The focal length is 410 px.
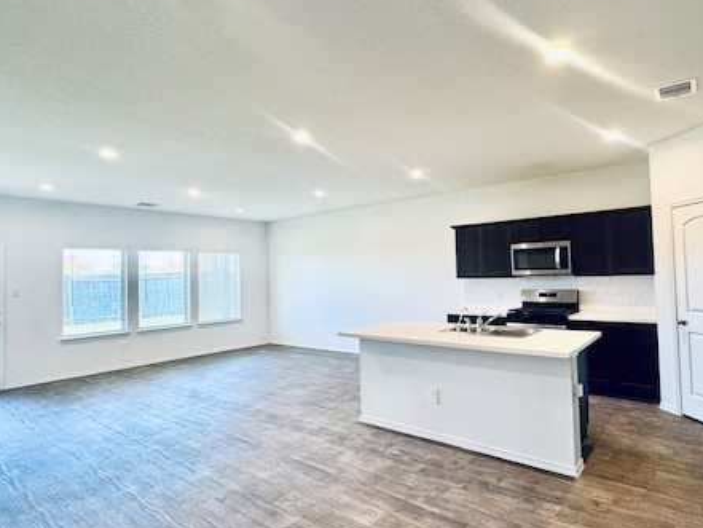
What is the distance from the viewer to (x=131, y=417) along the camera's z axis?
478cm

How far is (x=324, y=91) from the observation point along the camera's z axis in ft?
9.21

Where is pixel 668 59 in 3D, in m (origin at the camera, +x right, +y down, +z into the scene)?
(1.89, -1.21, 2.21)

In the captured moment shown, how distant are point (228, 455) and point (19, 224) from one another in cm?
533

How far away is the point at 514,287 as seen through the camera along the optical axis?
5.56m

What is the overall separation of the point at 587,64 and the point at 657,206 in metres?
2.27

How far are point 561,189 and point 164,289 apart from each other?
22.9 feet

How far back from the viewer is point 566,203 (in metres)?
5.05

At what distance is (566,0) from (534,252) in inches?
147

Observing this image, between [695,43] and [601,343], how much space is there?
10.5 ft

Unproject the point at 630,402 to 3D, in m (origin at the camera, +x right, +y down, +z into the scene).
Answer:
(2.98, 1.48, 4.04)

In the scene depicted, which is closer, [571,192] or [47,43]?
[47,43]

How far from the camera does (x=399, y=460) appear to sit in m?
3.20

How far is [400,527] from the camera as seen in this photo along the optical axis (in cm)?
236

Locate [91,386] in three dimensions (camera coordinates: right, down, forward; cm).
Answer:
(-356, 171, 632)

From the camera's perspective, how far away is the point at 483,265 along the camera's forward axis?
558 centimetres

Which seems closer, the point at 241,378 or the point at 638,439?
the point at 638,439

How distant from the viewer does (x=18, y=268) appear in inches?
262

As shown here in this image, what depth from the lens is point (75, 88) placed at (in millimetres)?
2914

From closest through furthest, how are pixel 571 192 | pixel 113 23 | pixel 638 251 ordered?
pixel 113 23, pixel 638 251, pixel 571 192

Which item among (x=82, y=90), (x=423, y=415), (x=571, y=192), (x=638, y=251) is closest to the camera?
(x=82, y=90)

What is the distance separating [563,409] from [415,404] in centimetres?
131

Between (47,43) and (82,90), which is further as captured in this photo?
(82,90)
